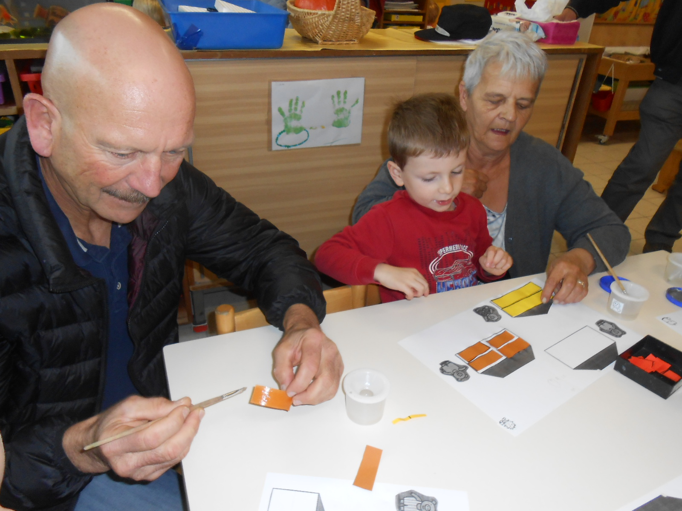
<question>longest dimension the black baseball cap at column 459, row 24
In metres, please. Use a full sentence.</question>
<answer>The longest measurement of the black baseball cap at column 459, row 24 is around 0.23 meters.</answer>
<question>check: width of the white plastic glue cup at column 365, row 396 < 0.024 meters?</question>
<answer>no</answer>
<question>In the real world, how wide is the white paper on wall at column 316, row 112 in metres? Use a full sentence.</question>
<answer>Edge to edge, the white paper on wall at column 316, row 112 spans 0.25 meters.</answer>
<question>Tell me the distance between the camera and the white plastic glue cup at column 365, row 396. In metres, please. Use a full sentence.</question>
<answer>The estimated depth of the white plastic glue cup at column 365, row 396 from the camera is 0.96 meters.</answer>
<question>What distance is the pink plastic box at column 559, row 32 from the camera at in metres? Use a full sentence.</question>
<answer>The distance between the camera and the pink plastic box at column 559, row 32 comes out to 2.04 meters.</answer>
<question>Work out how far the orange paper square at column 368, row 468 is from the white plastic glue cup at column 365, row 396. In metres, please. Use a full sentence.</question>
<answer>The 3D distance between the orange paper square at column 368, row 468 and the white plastic glue cup at column 365, row 396 comes to 0.10 meters.</answer>
